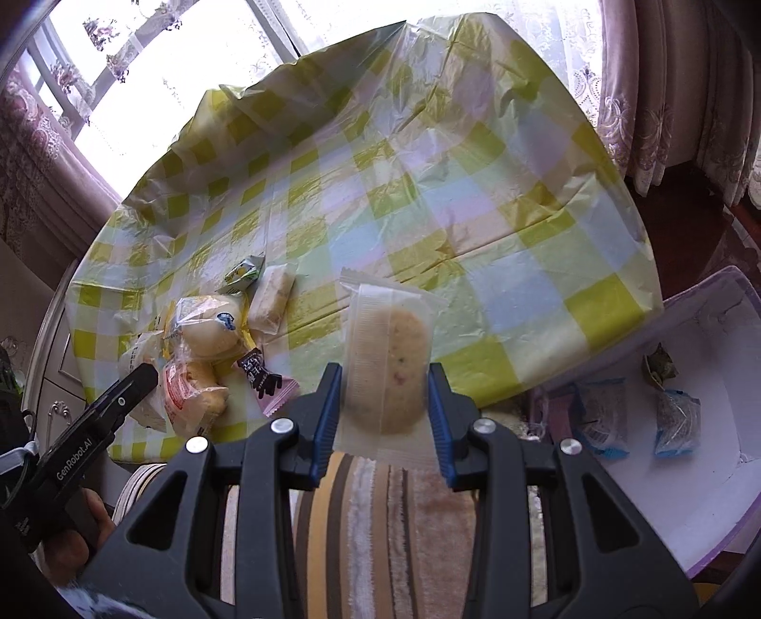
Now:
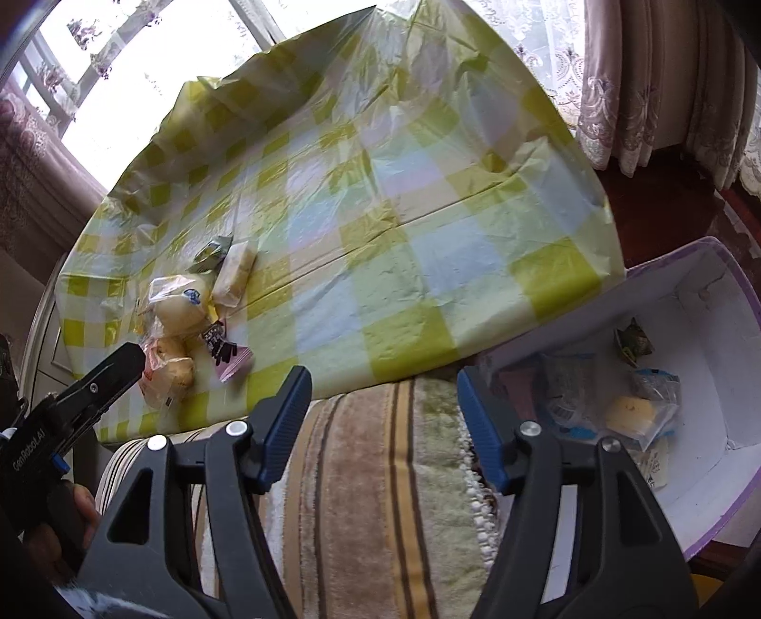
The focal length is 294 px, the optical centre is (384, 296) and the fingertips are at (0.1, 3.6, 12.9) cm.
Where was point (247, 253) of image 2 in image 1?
[285, 277]
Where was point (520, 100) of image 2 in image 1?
[570, 134]
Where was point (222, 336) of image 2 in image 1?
[263, 366]
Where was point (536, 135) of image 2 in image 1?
[585, 170]
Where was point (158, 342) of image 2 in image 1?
[187, 368]
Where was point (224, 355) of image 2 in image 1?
[267, 387]
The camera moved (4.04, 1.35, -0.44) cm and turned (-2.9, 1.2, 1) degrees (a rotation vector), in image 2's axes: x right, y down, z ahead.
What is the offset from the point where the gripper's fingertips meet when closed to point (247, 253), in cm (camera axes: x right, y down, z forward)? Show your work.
Match in image 1: (285, 277)
Lens distortion: too large to triangulate
Estimated depth ≈ 28.8 cm
Right of the camera ≈ -14.8 cm
Down from the camera ≈ -4.6 cm
Offset = (right, down, depth) - fingertips = (-14.8, -4.6, 28.8) - (0.1, 3.6, 12.9) = (-14.9, -8.2, 15.9) cm
Is that point where the fingertips would close? no
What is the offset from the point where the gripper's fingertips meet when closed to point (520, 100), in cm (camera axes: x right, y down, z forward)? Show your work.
Match in image 1: (570, 134)
Lens distortion: too large to triangulate
Estimated depth ≈ 19.0 cm
Right of the camera ≈ 11.6 cm
Down from the camera ≈ -16.8 cm
Offset = (right, down, depth) - fingertips = (11.6, -16.8, 19.0) - (0.1, 3.6, 12.9) = (11.5, -20.4, 6.1) cm
Is that point where the fingertips would close? no
